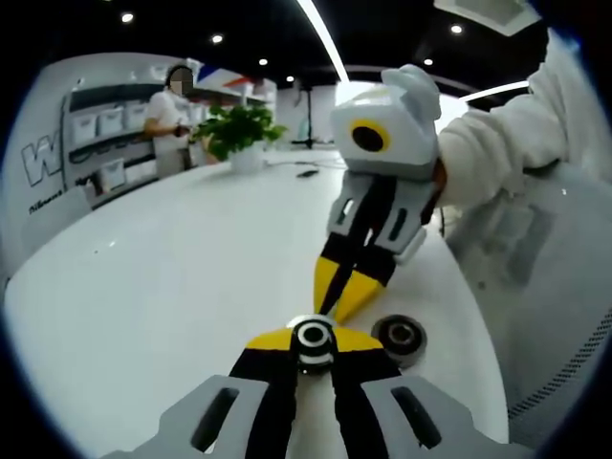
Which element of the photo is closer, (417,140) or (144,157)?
(417,140)

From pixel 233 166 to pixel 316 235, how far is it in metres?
0.62

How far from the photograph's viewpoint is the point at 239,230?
0.30m

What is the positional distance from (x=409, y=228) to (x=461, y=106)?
610.8cm

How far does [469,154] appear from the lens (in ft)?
0.56

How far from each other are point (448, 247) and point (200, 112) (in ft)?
9.69

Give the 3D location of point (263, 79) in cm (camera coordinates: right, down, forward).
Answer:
(-103.0, -337.2, 338.9)

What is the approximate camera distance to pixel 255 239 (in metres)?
0.28

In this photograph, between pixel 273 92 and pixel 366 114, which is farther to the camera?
pixel 273 92

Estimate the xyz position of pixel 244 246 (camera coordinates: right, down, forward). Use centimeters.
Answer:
(-8.8, 1.5, 25.9)

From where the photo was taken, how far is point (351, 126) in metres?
0.12

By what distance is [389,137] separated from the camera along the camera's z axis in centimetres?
11.1

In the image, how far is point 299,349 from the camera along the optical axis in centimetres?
11.0

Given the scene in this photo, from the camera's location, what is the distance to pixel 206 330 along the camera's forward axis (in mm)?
137

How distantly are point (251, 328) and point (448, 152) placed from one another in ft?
0.86

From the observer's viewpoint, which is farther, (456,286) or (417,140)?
(456,286)

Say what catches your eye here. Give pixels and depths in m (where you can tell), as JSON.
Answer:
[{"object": "person", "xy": [170, 106]}, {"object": "potted plant", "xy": [240, 129], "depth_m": 0.640}]

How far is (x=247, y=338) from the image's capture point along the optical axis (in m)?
0.14
